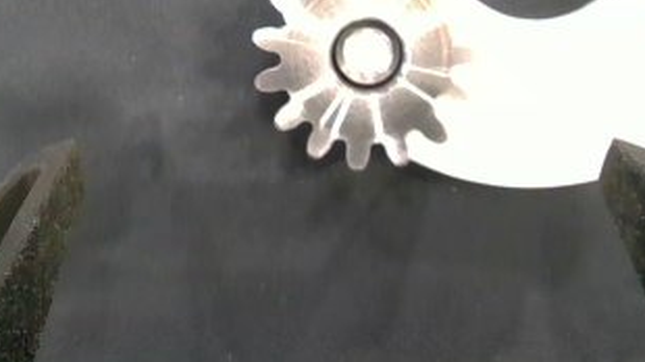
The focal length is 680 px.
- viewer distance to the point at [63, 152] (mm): 115
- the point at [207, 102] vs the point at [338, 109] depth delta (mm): 40
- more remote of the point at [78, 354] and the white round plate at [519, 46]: point at [78, 354]
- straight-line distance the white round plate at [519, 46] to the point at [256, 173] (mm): 78
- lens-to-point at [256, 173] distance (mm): 192
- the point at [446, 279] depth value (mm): 197
